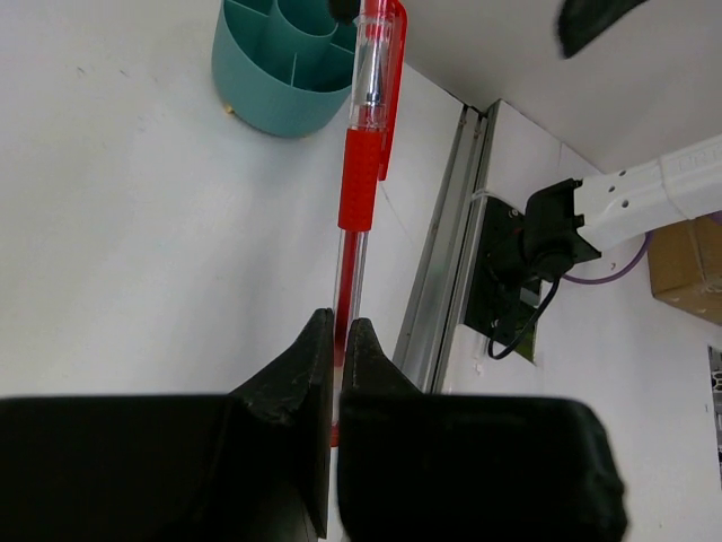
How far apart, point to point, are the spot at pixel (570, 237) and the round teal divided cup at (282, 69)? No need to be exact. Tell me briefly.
My estimate is 33 cm.
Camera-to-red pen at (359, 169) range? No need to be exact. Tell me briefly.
Looks like 13 cm.
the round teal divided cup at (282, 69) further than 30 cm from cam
yep
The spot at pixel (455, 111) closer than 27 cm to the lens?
nope
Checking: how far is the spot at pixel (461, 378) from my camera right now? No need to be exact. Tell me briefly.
Roughly 49 cm.
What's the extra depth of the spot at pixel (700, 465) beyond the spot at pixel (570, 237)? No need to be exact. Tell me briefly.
Roughly 20 cm farther from the camera.
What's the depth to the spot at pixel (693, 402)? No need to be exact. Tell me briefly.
Its depth is about 68 cm.
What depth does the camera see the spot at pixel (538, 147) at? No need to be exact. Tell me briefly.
It's 70 cm away.
